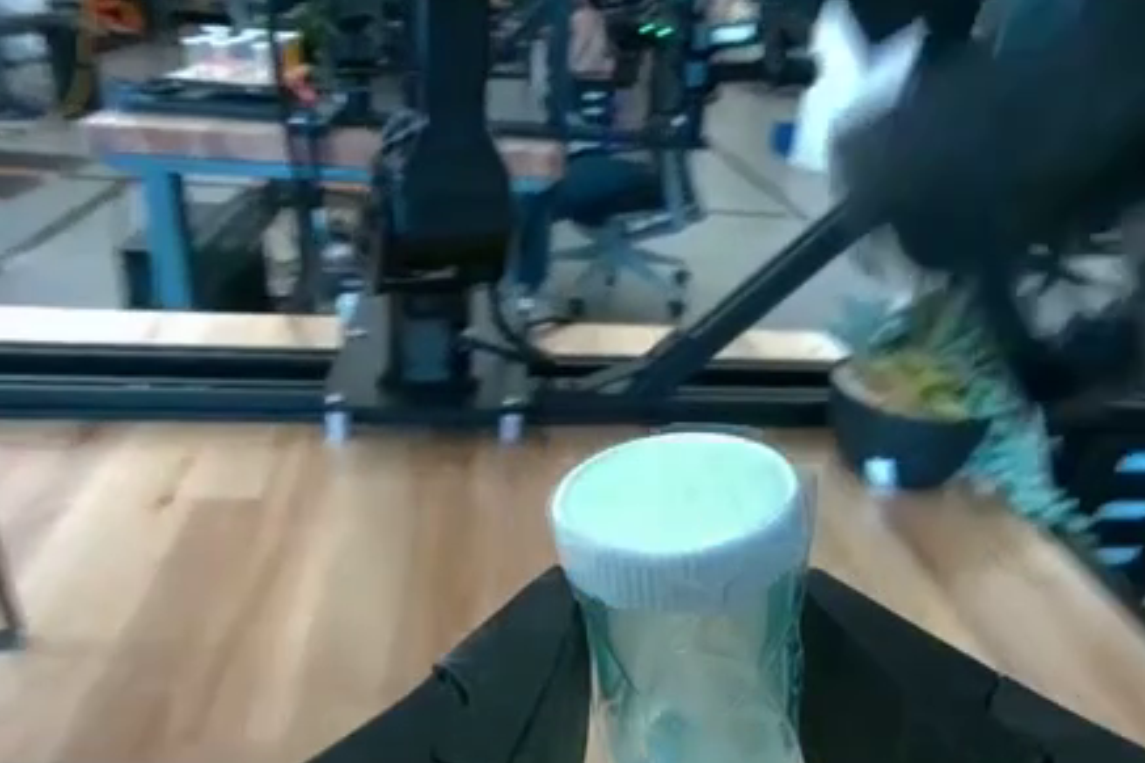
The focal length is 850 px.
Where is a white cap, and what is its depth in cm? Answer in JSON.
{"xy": [679, 515], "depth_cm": 9.3}
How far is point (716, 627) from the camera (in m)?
0.092
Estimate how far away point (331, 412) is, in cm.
51.8
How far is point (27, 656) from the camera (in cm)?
34.3
